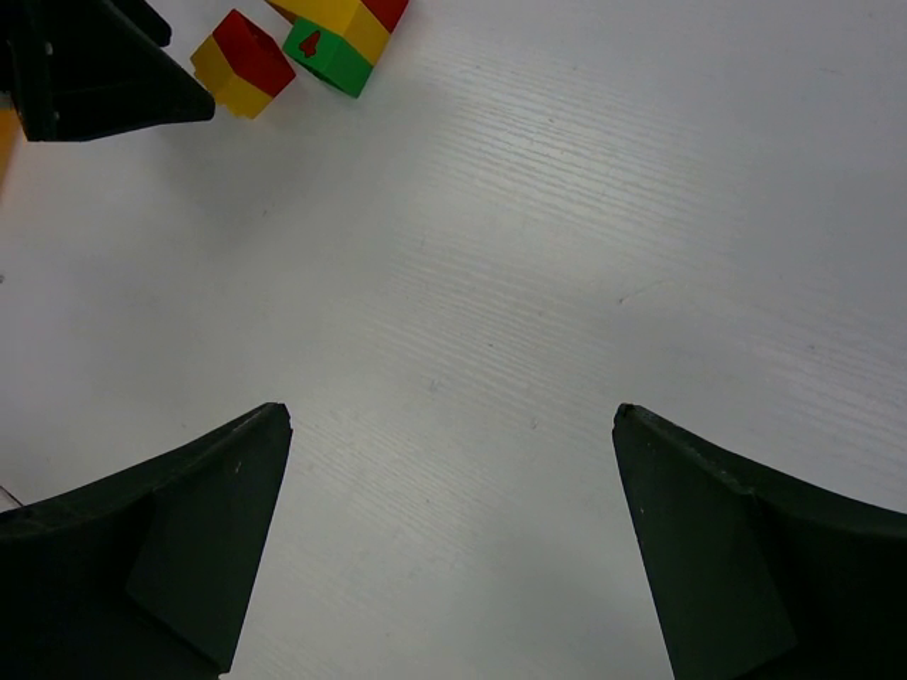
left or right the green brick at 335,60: left
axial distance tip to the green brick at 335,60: 20 cm
